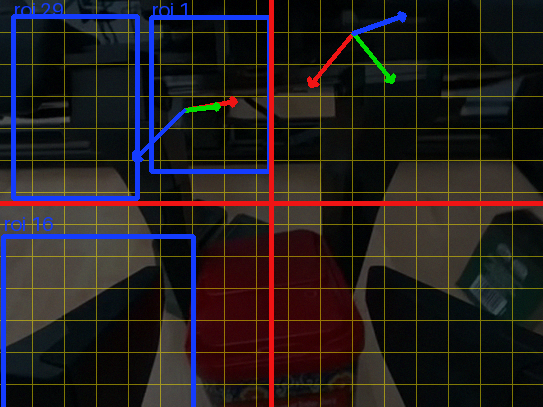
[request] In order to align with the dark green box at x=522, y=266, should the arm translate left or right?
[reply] right
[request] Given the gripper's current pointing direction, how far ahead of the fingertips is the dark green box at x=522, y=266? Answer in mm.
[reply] ~158 mm
